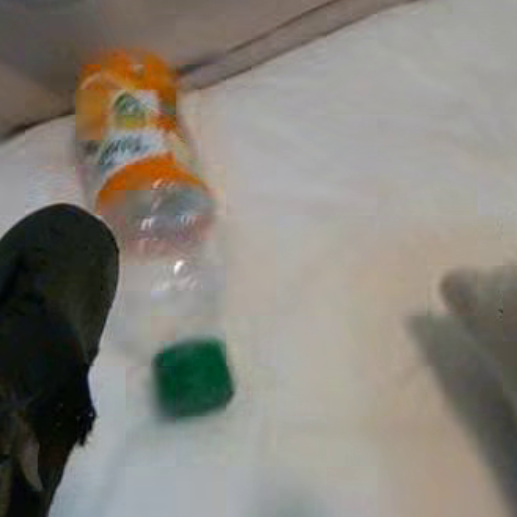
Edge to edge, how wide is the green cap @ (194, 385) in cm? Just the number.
2.8
